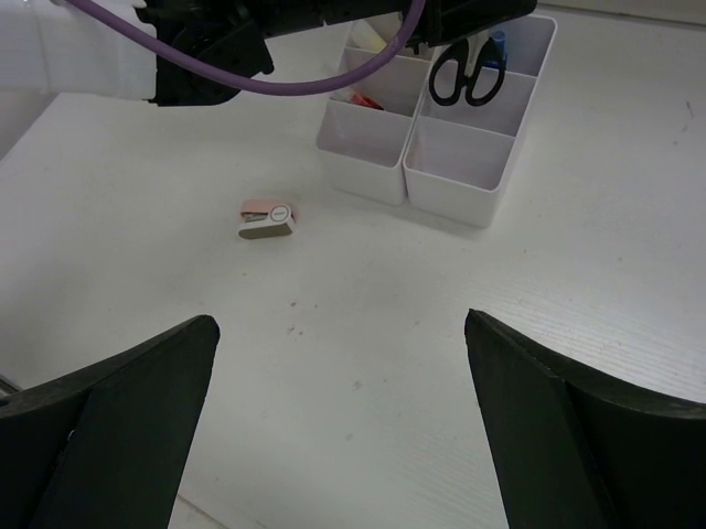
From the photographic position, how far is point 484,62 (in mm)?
372

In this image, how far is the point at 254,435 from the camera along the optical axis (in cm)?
40.9

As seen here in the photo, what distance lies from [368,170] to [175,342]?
1.145 feet

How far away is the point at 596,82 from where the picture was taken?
0.504 meters

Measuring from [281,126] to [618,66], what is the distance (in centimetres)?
41.2

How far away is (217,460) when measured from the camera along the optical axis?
40.6 cm

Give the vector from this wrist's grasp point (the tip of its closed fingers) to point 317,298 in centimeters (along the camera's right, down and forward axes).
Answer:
(-3.4, 1.2, 30.6)

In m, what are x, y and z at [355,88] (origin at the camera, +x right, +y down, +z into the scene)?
(0.001, -0.179, 0.433)

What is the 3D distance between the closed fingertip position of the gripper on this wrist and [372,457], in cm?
27.8

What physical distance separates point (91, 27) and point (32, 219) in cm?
45.1

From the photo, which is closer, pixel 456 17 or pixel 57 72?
pixel 57 72

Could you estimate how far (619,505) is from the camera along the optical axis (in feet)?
0.215

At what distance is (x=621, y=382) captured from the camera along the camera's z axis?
0.278ft

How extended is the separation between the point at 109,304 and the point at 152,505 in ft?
1.507

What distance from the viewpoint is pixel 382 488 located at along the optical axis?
0.372 metres

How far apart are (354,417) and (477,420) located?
10.9 centimetres

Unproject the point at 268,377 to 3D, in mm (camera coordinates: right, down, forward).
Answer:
(-85, 108, 430)

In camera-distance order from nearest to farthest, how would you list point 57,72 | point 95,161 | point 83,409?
point 83,409
point 57,72
point 95,161

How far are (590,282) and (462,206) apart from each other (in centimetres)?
14.1

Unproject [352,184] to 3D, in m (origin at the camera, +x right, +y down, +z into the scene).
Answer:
(-0.003, -0.092, 0.481)

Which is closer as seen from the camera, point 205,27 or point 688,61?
point 205,27

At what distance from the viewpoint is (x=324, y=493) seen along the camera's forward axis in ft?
1.241

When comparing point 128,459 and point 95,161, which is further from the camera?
point 95,161

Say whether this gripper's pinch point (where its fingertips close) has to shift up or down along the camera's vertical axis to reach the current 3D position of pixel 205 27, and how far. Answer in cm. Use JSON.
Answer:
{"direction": "up", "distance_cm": 17.0}

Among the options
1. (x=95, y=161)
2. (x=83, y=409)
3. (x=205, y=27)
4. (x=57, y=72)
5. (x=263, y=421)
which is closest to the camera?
(x=83, y=409)

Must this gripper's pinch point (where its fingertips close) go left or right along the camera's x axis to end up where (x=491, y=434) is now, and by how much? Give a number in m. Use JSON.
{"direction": "right", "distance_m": 0.044}

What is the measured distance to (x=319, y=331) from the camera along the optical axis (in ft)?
1.443
